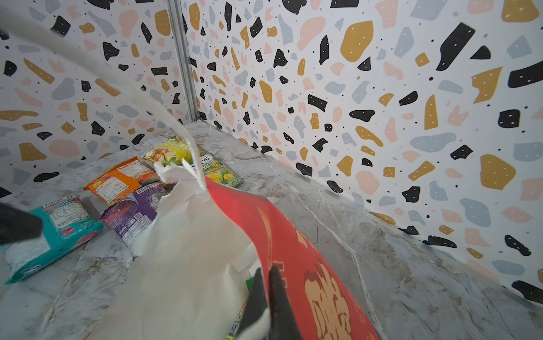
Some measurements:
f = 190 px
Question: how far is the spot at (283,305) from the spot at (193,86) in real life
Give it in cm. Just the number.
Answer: 81.5

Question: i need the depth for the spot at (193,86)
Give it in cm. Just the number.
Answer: 74.4

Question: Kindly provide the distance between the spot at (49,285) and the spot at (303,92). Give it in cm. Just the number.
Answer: 60.5

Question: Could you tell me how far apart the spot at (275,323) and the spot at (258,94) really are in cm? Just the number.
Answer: 56.6

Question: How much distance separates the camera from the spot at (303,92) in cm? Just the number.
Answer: 47.7

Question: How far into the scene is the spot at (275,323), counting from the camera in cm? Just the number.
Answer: 6.3

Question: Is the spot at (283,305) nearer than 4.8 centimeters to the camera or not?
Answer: No

